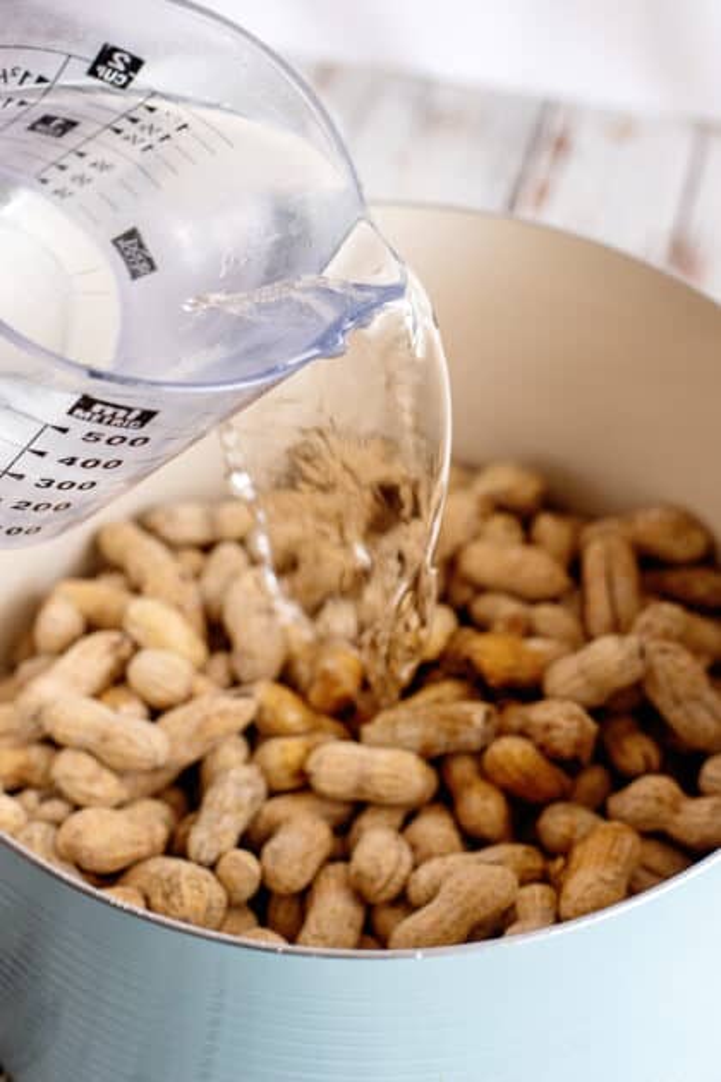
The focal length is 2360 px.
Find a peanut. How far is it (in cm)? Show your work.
Location: (433, 727)
Opposite edges: (361, 730), (495, 725)
Apparent span = √((495 - 361)² + (730 - 725)²) = 134 px
Real span ≈ 3.7 cm
Distance = focal length · real span / apparent span = 2360 · 3.7 / 134 = 65.2 cm
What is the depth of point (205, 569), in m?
0.719
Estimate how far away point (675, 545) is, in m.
0.703
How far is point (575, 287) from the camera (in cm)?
70.5
